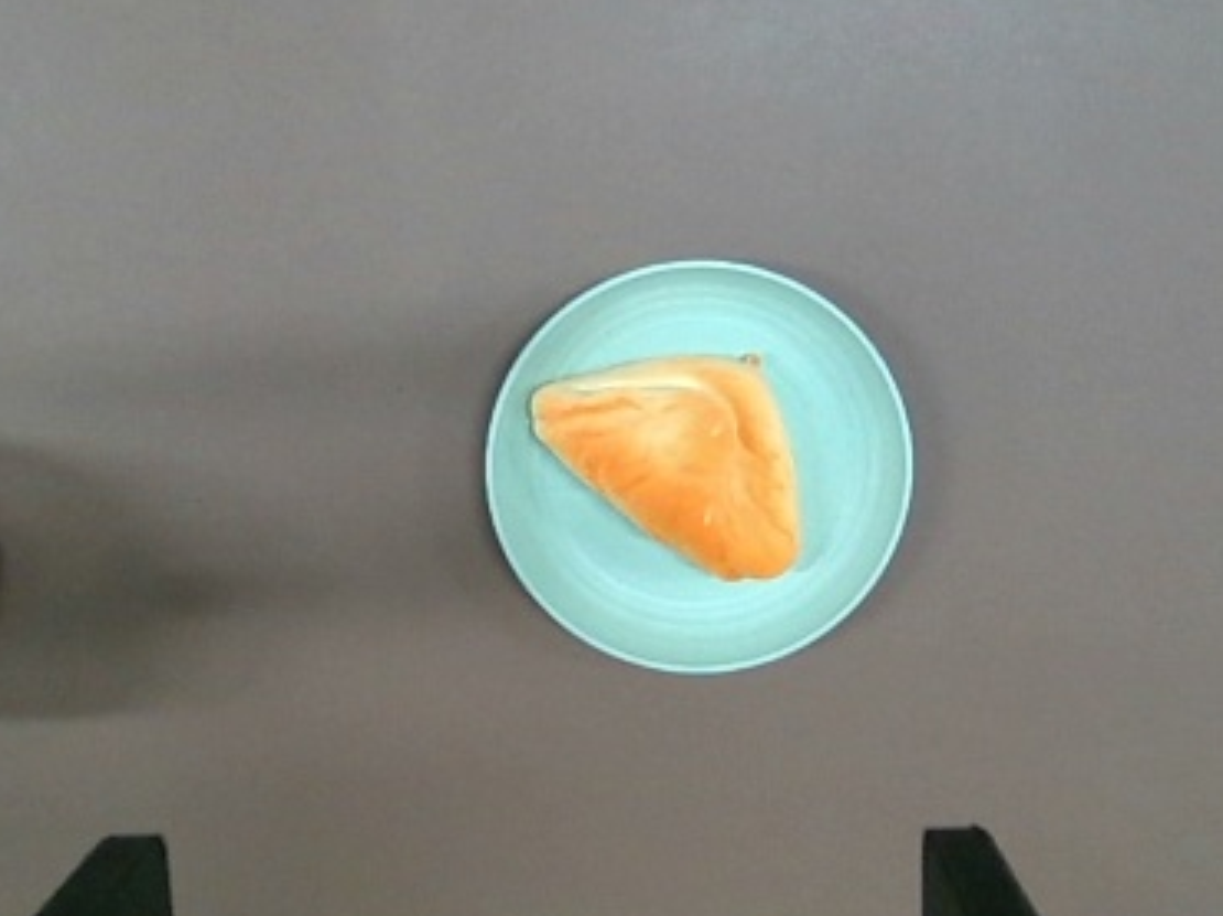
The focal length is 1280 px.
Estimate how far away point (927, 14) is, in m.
0.58
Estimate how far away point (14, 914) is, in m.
0.68
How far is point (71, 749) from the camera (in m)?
0.66
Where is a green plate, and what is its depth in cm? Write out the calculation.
Location: (629, 596)
Opposite edges: (487, 467), (910, 467)
Apparent span = 910 - 487 = 423 px
Actual span: about 20.1 cm
Distance from the camera = focal length * actual span / apparent span = 1280 * 20.1 / 423 = 60.8 cm
